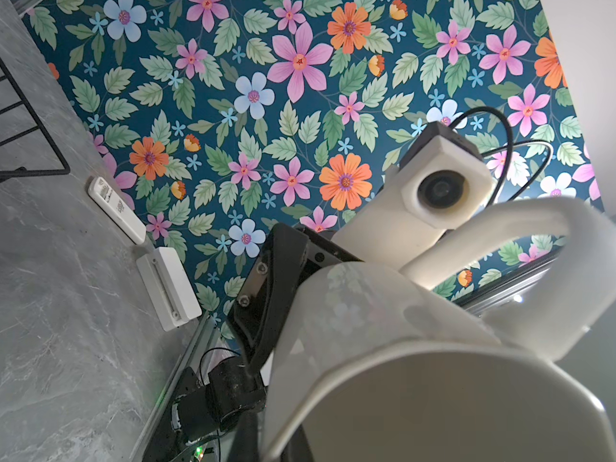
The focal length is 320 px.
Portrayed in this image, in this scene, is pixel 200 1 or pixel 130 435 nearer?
pixel 130 435

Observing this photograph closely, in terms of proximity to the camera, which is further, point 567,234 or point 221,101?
point 221,101

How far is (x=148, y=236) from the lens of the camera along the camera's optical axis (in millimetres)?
664

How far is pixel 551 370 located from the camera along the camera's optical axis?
0.080 metres

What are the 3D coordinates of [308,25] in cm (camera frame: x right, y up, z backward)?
(-0.5, 40.0, -69.3)

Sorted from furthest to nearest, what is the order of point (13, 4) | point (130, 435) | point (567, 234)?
point (13, 4)
point (130, 435)
point (567, 234)

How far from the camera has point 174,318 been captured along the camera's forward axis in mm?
565

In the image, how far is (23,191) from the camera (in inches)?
15.28

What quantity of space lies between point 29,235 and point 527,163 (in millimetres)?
948

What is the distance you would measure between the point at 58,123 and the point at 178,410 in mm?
506

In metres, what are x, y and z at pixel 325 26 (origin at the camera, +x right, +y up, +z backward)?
(0.030, 0.397, -0.697)

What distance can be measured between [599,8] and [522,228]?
997 mm

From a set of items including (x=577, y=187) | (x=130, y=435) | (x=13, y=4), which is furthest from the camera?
(x=577, y=187)

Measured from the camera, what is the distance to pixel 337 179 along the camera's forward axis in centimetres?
75.5

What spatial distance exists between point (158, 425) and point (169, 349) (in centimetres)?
13.9

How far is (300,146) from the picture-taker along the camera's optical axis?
734mm

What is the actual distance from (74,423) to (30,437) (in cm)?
4.8

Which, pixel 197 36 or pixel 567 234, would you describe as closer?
pixel 567 234

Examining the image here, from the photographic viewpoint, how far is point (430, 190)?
178 millimetres

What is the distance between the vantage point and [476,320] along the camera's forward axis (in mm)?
92

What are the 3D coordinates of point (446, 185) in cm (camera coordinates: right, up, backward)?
(6.9, 2.1, -17.5)

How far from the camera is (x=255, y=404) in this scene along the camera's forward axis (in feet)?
1.449

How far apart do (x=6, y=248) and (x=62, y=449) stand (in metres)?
0.214
